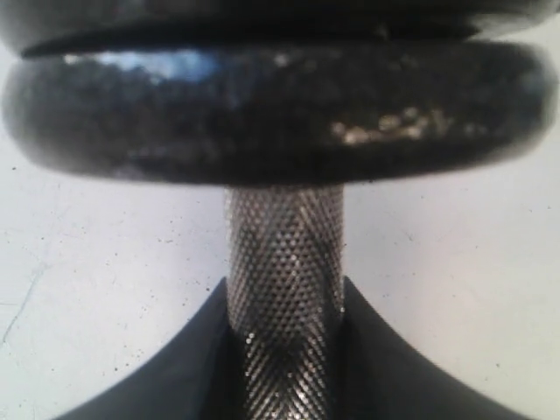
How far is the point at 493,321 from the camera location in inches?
6.41

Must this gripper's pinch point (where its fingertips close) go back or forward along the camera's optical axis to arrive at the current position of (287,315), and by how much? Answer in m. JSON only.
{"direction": "back", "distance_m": 0.040}

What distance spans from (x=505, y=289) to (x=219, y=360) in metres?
0.13

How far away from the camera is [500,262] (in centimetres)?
16.4

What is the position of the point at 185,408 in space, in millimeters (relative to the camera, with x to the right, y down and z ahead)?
(-13, 31, 61)

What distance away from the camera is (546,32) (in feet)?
0.55

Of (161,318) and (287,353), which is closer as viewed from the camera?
(287,353)

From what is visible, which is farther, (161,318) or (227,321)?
(161,318)

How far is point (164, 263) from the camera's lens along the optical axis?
16.6 cm

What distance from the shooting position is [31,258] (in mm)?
169

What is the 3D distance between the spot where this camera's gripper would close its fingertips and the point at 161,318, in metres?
0.07

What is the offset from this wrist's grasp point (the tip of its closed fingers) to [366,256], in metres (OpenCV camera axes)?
(0.032, -0.006, 0.047)

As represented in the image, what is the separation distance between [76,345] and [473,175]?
16.5 cm

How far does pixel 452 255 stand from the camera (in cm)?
16.5

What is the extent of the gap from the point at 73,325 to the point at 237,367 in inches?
4.30

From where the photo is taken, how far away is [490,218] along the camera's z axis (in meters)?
0.17

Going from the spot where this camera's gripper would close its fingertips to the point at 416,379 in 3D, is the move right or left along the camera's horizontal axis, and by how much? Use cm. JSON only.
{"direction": "right", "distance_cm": 2.0}

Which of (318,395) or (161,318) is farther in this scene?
(161,318)

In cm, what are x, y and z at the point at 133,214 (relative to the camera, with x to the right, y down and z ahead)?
(-5.7, 0.9, 16.8)

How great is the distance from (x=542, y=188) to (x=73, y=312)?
185 mm

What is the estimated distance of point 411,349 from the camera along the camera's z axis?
0.262 feet

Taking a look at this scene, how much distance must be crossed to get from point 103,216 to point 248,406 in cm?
11.0

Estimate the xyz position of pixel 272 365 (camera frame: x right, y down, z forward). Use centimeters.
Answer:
(-0.1, 3.3, 8.1)

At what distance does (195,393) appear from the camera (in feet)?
0.21

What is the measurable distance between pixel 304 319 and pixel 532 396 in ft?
0.43
